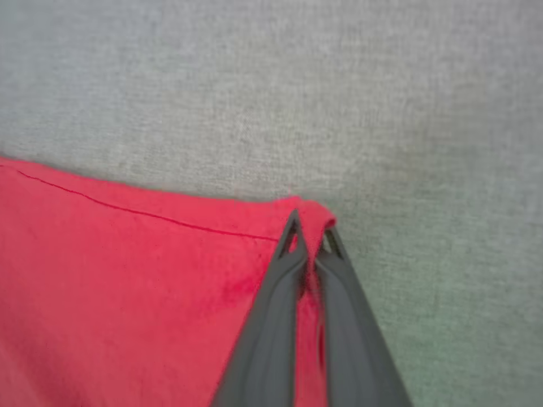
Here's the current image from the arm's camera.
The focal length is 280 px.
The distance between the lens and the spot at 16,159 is 18.2 centimeters.
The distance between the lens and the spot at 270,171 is 12.6 centimeters.
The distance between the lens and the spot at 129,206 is 14.7 centimeters.
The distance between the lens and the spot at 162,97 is 14.9 centimeters.
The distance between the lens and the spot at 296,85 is 12.6 centimeters.
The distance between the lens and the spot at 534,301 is 9.0 centimeters.
